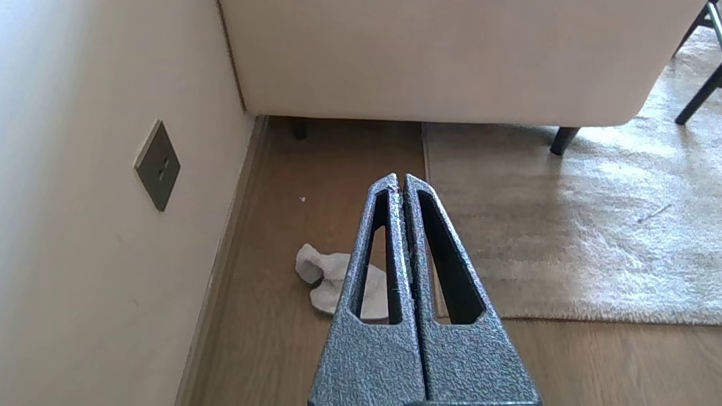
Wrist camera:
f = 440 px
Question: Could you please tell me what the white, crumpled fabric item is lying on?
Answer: The wood floor.

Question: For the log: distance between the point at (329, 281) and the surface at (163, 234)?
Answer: About 33.0 cm

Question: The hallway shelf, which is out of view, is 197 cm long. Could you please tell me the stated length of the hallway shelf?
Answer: The hallway shelf is stated to be 197 cm long.

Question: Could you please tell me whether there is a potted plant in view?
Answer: No, there is no potted plant in view.

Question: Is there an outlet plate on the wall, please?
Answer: Yes, there is.

